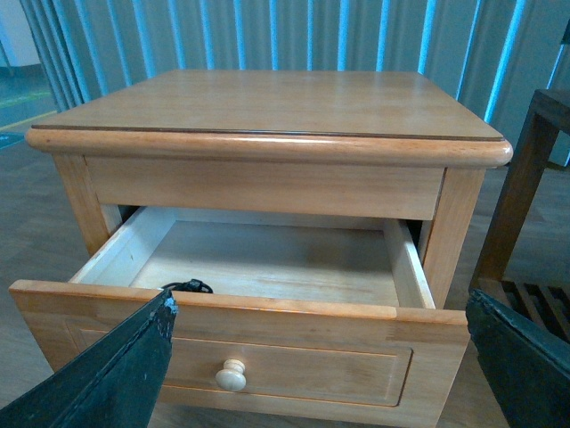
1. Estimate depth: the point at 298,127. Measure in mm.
Estimated at 340 millimeters.
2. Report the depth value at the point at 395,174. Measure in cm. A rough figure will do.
34 centimeters or so.
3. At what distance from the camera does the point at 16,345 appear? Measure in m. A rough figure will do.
The point at 16,345 sits about 0.74 meters away.
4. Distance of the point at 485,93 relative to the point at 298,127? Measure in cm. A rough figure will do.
145 centimeters or so.
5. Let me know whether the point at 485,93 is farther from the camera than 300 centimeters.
No.
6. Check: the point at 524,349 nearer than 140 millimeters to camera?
Yes.
